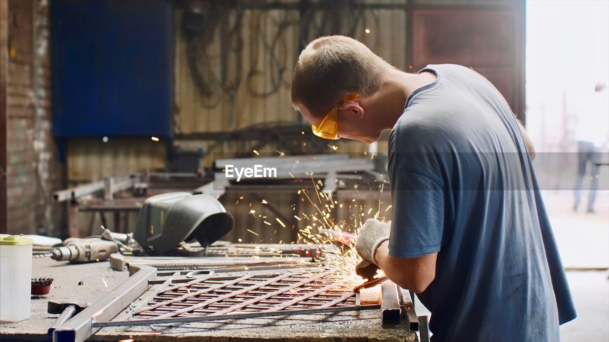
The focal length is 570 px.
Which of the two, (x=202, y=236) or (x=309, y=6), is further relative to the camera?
(x=309, y=6)

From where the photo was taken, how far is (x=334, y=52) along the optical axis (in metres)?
1.46

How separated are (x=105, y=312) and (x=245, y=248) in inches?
51.2

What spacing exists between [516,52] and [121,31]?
563 centimetres

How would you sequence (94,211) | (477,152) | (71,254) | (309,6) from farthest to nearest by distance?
(309,6), (94,211), (71,254), (477,152)

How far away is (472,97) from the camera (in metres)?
1.43

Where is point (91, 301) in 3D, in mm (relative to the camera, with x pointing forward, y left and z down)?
(1896, 712, 438)

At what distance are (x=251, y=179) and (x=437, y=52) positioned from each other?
3663 mm

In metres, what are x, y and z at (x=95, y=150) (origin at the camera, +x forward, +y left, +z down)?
(8.27, 3.05, -0.29)

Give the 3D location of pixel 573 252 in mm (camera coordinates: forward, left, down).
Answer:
(6438, -3045, 931)

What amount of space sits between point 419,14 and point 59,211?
5929 millimetres

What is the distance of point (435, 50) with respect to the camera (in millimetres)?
8227

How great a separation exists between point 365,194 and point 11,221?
14.8 ft

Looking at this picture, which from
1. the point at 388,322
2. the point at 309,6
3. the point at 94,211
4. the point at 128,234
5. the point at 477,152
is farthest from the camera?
the point at 309,6

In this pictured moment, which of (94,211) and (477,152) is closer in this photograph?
(477,152)

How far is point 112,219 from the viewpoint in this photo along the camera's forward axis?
7.15m

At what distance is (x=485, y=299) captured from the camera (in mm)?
1356

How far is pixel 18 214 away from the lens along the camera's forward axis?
7160 millimetres

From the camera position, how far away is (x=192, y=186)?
5832mm

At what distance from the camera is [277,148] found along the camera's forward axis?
825 cm

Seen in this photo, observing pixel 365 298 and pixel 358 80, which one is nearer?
pixel 358 80

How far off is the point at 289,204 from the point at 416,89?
4748 millimetres

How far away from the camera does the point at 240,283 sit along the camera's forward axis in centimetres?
210
